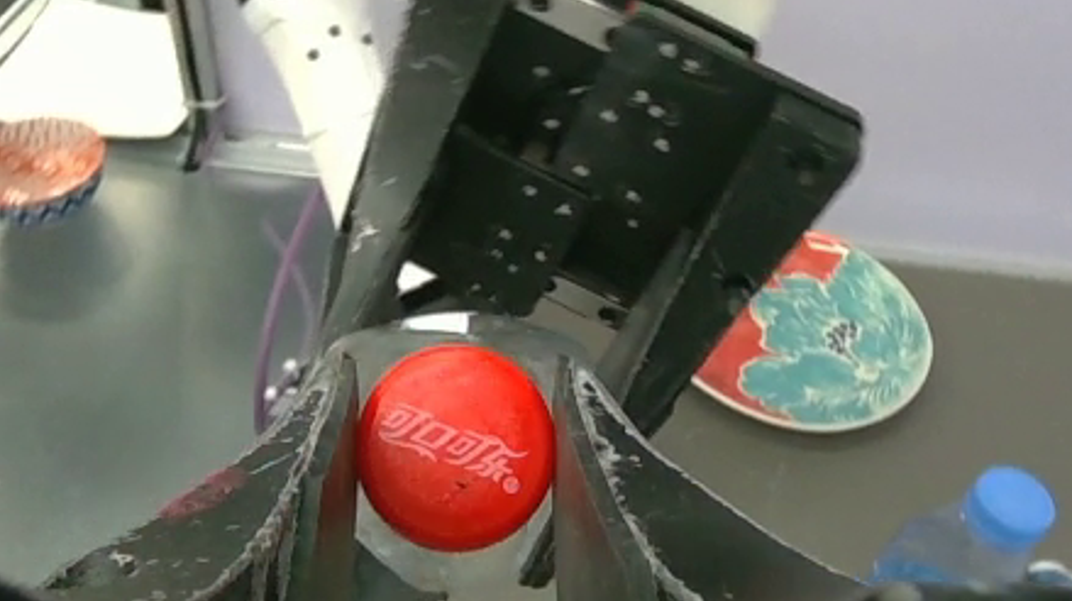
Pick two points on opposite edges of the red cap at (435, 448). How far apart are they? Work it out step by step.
Physical span ≈ 2.4 cm
Edge pixels: (357, 448), (553, 448)
Span in the image = 553 − 357 = 196 px
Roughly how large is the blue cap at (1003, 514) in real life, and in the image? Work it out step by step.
Physical span ≈ 3.7 cm
Edge pixels: (980, 538), (1039, 479)
Span in the image = √((1039 − 980)² + (538 − 479)²) = 83 px
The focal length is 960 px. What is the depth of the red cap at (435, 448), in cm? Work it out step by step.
Depth = focal length × physical span ÷ span in the image = 960 × 2.4 ÷ 196 = 11.8 cm
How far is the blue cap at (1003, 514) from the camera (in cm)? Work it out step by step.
Depth = focal length × physical span ÷ span in the image = 960 × 3.7 ÷ 83 = 42.8 cm
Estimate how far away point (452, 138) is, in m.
0.247
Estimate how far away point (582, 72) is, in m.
0.233
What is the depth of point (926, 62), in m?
0.780
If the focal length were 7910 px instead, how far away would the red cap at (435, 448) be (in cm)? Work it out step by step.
Depth = focal length × physical span ÷ span in the image = 7910 × 2.4 ÷ 196 = 96.9 cm
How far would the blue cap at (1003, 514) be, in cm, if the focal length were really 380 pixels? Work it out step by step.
Depth = focal length × physical span ÷ span in the image = 380 × 3.7 ÷ 83 = 16.9 cm
